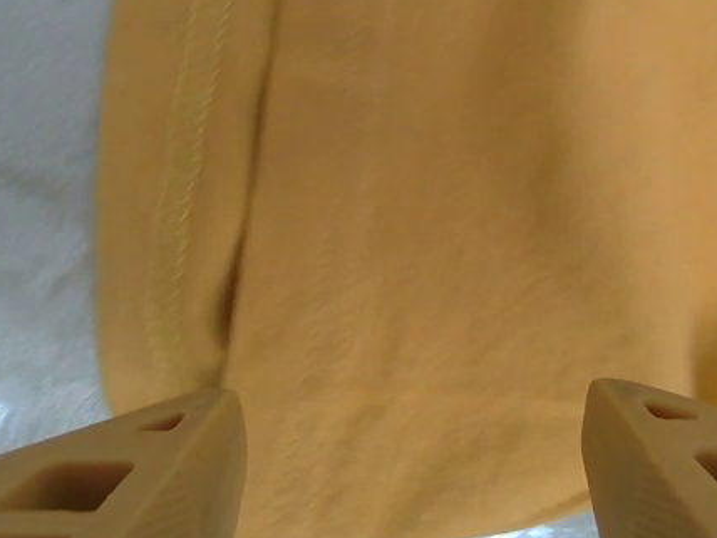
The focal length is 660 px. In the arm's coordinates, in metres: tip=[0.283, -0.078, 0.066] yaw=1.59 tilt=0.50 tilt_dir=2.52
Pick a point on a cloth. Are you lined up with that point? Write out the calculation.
Cloth: pixel (523, 87)
Where the gripper would land: (342, 327)
Offset right in the image ≈ 0.040 m
Offset up in the image ≈ 0.050 m
Image right, in the arm's axes = (cos(yaw), sin(yaw)) = (cos(1.59), sin(1.59)) = (-0.019, 1.000)
Image up, in the arm's axes = (-sin(yaw), cos(yaw)) = (-1.000, -0.019)
Move = offset right · image right + offset up · image up = 0.040 · (-0.019, 1.000) + 0.050 · (-1.000, -0.019) = (-0.051, 0.039) m
Goal = tip + move = (0.283, -0.078) + (-0.051, 0.039) = (0.232, -0.039) m
Length of the move = √((-0.051)² + 0.039²) = 0.064 m
Lined up (within 0.02 m)? 0.064 ≥ 0.02, so no
